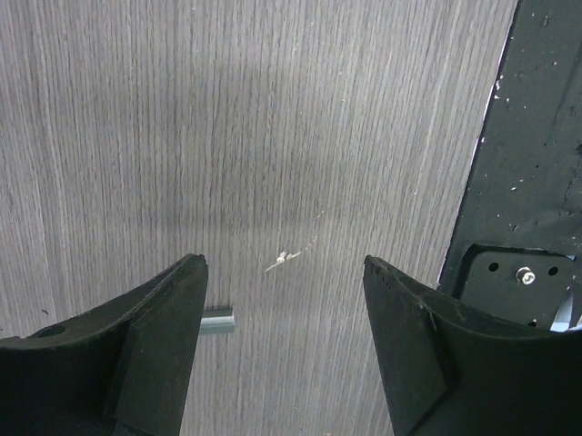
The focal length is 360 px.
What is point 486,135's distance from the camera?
19.6 cm

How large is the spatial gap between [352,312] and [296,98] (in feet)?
0.439

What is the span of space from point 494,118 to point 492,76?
2.2cm

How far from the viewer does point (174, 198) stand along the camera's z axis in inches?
7.54

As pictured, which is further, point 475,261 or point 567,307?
point 567,307

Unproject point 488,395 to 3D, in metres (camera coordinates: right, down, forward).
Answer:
(0.034, 0.030, 0.060)

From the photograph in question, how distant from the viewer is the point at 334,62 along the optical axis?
176 mm

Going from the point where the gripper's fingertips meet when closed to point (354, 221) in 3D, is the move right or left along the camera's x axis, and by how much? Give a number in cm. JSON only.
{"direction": "right", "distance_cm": 3.9}

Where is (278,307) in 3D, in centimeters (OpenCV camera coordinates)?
(-0.8, 5.4, 22.0)

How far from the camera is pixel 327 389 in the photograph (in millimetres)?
245

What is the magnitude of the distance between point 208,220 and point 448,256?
146 mm

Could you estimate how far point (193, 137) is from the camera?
182mm

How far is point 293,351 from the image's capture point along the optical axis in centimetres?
23.2

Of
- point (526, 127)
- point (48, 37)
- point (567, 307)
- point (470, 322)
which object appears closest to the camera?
point (470, 322)

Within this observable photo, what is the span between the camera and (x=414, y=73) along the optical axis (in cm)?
18.1

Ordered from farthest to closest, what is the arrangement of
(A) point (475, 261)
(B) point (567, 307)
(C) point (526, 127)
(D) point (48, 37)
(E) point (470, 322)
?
(B) point (567, 307)
(A) point (475, 261)
(C) point (526, 127)
(D) point (48, 37)
(E) point (470, 322)

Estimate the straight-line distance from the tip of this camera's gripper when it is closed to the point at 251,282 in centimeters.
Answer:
6.9

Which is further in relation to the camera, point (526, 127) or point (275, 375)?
point (275, 375)

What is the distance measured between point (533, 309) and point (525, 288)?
0.73 inches

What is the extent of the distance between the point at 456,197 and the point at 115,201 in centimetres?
19.1

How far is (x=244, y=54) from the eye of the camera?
171mm

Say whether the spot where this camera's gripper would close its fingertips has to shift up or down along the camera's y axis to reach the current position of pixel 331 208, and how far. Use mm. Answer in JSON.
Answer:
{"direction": "up", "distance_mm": 25}

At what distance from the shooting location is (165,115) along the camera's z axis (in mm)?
177

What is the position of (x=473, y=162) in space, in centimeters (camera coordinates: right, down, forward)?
(10.2, -3.3, 20.0)

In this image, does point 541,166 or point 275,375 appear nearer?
point 541,166

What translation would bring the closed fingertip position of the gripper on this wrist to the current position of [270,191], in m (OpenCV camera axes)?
(-0.008, -0.034, 0.046)

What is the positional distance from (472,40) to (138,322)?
196 millimetres
